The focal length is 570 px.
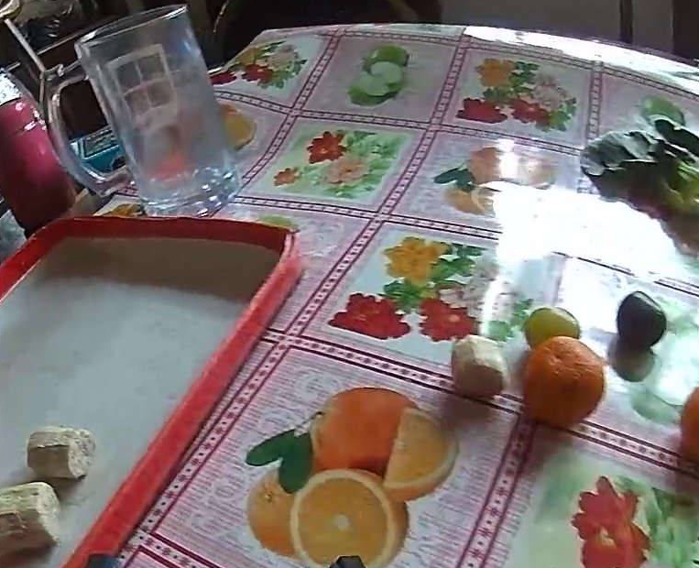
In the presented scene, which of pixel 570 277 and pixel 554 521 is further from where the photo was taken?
pixel 570 277

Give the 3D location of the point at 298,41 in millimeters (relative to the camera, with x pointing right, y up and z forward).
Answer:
(-39, 250, 541)

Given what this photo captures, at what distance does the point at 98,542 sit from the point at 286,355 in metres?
0.130

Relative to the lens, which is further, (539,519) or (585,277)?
(585,277)

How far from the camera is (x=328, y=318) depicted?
292 mm

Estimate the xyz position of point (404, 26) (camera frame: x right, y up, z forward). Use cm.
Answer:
(6.7, 26.2, 53.0)

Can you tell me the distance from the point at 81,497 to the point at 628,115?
1.548 ft

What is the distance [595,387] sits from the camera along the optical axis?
0.208 m

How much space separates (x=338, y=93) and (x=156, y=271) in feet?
0.817

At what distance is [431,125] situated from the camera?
0.443m

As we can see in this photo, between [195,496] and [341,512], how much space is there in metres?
0.062

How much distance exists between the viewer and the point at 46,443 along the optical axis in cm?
21.3

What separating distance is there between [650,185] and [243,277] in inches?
11.26

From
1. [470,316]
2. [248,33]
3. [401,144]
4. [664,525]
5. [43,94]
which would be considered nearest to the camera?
[664,525]

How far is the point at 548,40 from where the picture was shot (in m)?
0.487

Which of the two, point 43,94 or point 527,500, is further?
point 43,94

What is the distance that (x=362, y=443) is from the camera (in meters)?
0.227

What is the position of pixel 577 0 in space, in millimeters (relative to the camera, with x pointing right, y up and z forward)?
(638, 782, 1293)

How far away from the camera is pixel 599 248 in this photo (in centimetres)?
31.8

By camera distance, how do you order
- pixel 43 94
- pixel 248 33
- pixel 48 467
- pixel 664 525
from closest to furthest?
pixel 664 525 → pixel 48 467 → pixel 43 94 → pixel 248 33

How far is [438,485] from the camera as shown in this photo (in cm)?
20.8

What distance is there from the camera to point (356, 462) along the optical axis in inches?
8.67

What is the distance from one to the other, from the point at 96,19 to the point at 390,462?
63.25 inches
